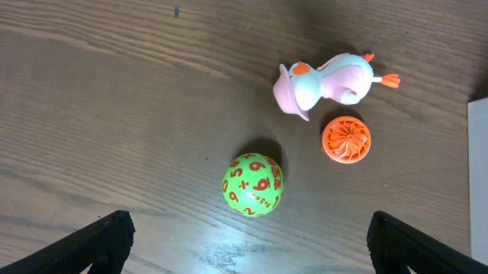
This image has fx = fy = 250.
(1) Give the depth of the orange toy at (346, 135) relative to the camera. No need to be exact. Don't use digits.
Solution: Twenty-seven centimetres
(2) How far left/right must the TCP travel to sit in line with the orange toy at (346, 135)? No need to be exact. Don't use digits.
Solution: Right eleven centimetres
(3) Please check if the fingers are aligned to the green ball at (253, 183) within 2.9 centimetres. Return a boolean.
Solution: False
